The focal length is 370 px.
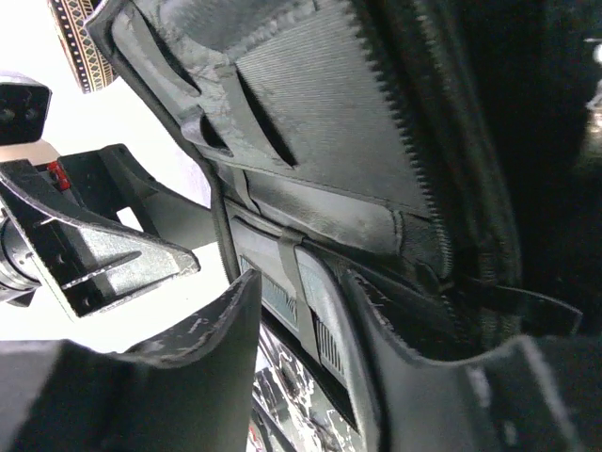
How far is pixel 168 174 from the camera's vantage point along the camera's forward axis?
458 mm

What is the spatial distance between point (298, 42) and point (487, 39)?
4.1cm

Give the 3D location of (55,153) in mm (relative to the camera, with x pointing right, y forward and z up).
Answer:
(-178, 261, 55)

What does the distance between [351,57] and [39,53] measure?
0.75 metres

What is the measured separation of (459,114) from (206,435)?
7.5cm

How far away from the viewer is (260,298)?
137 millimetres

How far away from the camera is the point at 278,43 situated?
8.9cm

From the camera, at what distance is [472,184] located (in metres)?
0.07

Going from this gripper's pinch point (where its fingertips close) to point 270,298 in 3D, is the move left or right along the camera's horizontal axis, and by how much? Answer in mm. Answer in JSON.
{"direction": "left", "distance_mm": 20}

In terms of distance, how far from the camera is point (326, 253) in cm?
15.5

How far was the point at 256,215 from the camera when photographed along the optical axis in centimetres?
21.7

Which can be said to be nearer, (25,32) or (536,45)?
(536,45)

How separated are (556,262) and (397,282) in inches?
1.85

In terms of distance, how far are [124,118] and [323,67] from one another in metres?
0.65

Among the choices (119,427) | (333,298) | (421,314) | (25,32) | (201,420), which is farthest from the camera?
(25,32)

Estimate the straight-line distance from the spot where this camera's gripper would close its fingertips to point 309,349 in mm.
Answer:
67

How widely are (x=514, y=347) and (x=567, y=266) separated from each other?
0.06 metres

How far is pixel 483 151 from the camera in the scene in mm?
68

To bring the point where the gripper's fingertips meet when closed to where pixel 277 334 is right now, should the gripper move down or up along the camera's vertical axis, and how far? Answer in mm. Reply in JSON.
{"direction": "down", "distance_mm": 49}

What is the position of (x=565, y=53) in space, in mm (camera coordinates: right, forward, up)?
(48, 67, 33)

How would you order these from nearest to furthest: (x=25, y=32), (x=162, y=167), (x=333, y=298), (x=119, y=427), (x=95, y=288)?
(x=119, y=427)
(x=333, y=298)
(x=95, y=288)
(x=162, y=167)
(x=25, y=32)

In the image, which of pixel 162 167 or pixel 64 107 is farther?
pixel 64 107

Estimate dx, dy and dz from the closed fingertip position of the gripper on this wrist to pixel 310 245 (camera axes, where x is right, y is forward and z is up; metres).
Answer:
(0.005, 0.017, 0.012)

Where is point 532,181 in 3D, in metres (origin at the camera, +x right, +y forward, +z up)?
(0.050, 0.080, 0.011)

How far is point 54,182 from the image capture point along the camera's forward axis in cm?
24.7

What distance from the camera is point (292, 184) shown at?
0.16m

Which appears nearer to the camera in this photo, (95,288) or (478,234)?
(478,234)
